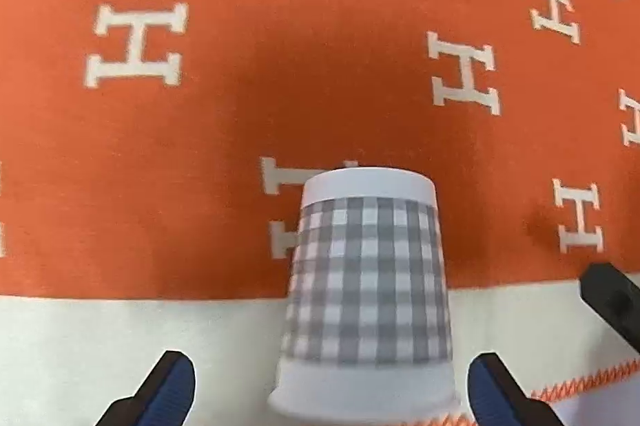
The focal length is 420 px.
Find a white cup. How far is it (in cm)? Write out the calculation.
Pixel: (368, 321)
Endpoints: (363, 167), (363, 422)
Size in the image = 422 - 167 = 255 px
Actual size ≈ 8.6 cm
Distance from the camera = focal length × actual size / size in the image = 420 × 8.6 / 255 = 14.2 cm
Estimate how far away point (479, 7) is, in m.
0.224
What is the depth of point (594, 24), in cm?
25.8
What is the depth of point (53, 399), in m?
0.153
